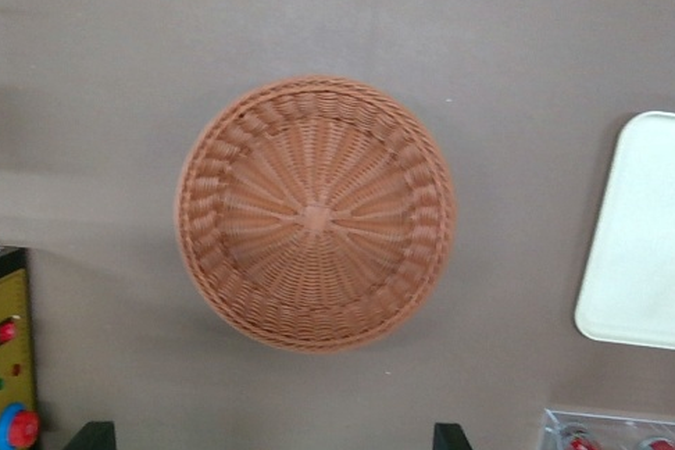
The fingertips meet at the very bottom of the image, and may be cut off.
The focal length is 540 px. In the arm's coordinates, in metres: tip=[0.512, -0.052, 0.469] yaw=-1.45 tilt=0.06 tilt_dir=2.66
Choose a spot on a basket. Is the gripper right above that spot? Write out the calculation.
Basket: at (317, 196)
Going straight down, the gripper lands at: (319, 218)
Error right in the picture ≈ -0.002 m
Error up in the picture ≈ 0.024 m
Picture right, in the arm's axes = (cos(yaw), sin(yaw)) = (cos(-1.45), sin(-1.45)) = (0.121, -0.993)
Picture up, in the arm's axes = (-sin(yaw), cos(yaw)) = (0.993, 0.121)
Move = error right · picture right + error up · picture up = -0.002 · (0.121, -0.993) + 0.024 · (0.993, 0.121) = (0.024, 0.005) m
Target = tip + move = (0.512, -0.052) + (0.024, 0.005) = (0.536, -0.047) m
Length of the move = √(0.024² + 0.005²) = 0.025 m
Lined up (within 0.02 m)? 0.025 ≥ 0.02, so no
